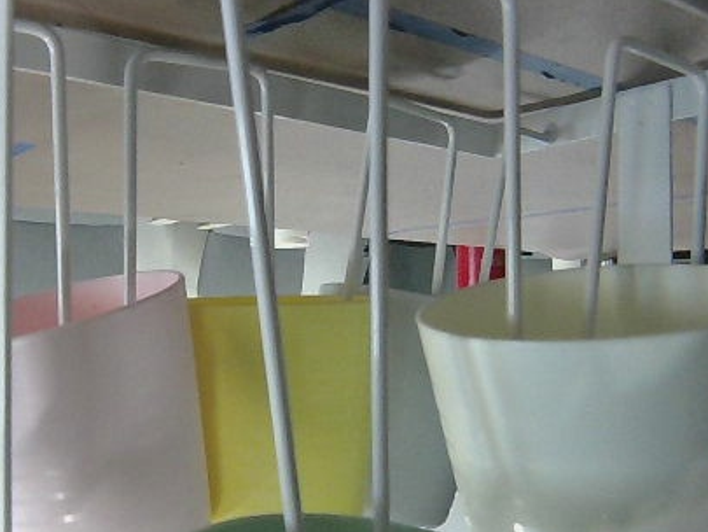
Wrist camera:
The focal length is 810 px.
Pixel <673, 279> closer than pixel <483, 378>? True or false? false
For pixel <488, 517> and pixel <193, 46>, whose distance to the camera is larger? I'd go with pixel <193, 46>.
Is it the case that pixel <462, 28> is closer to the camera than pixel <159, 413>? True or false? false
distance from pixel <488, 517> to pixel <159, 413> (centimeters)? 8.4 cm or so.
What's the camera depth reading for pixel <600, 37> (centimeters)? I'd estimate 25.0 cm.
